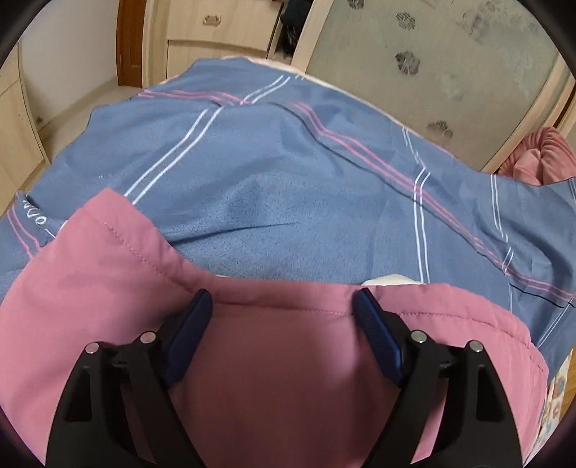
point (423, 320) or point (250, 155) nearer camera: point (423, 320)
depth offset point (174, 156) relative to point (234, 338): 7.4 centimeters
camera range to point (213, 363): 9.4 centimeters
viewer distance to point (415, 317): 11.5 centimeters
line length point (213, 363) to point (234, 338): 1.9 centimeters
spatial distance point (405, 198) to point (250, 155): 20.9 centimeters
point (423, 320) / point (415, 317) distance: 0.6 centimeters
